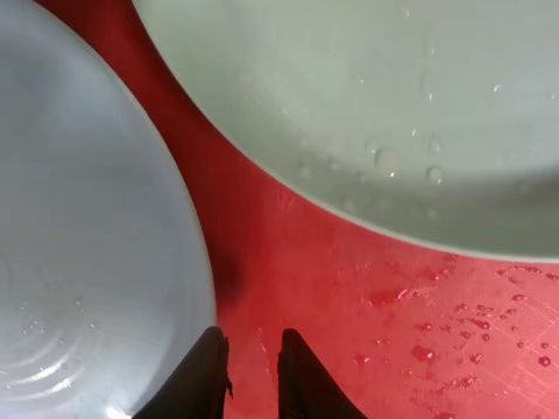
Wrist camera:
Point to a mint plate, then give the depth in m.
(404,106), 0.10 metres
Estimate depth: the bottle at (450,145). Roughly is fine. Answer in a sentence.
No bottle in view, so I can't say.
Estimate how far from the lens the spot at (183,246) is. Roughly is fine. Answer in a sentence.
From the lens, the spot at (183,246) is about 0.11 metres away.
